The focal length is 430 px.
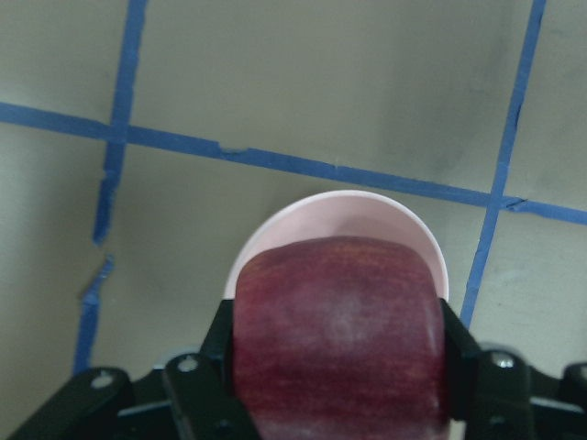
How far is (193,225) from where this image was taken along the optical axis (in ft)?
0.822

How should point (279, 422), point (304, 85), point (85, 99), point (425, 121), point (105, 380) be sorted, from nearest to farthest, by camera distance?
1. point (105, 380)
2. point (279, 422)
3. point (85, 99)
4. point (304, 85)
5. point (425, 121)

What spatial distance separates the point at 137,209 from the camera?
242 mm

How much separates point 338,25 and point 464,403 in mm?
216

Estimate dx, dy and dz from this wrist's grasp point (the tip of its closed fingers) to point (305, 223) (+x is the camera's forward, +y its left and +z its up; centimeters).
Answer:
(9.3, 0.9, 3.6)

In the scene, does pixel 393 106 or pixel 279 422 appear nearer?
pixel 279 422

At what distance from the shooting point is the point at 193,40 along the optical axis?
0.236 metres

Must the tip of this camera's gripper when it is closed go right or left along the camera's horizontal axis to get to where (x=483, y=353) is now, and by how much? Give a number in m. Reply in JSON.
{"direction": "right", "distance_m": 0.036}

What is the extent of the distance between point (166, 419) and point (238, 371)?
0.151 feet

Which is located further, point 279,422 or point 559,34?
point 559,34

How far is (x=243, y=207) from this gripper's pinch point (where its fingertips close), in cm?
11.6

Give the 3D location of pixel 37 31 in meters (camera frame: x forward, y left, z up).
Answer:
(0.218, 0.135, 0.096)

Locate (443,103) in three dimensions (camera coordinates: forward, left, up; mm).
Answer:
(276, -92, 74)

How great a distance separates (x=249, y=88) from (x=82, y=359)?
18.4 centimetres

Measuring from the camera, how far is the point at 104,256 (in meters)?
0.242

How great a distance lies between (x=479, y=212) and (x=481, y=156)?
0.038m

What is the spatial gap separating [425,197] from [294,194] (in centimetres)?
8.8

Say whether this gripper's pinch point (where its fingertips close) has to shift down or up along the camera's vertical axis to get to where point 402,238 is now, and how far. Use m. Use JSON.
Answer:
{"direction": "up", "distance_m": 0.026}

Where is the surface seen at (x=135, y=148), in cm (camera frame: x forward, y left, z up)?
(23.7, 9.2, 3.9)

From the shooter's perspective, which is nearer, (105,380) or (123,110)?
(105,380)

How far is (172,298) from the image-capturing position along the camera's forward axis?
0.834 ft

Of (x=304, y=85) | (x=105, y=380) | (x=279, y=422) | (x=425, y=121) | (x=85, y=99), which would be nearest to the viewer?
(x=105, y=380)

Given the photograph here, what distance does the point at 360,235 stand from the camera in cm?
26.4

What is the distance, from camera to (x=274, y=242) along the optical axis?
0.251 meters

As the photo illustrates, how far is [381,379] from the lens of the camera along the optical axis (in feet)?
0.397

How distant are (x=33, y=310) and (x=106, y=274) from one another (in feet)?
0.142

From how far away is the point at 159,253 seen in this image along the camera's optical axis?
249mm
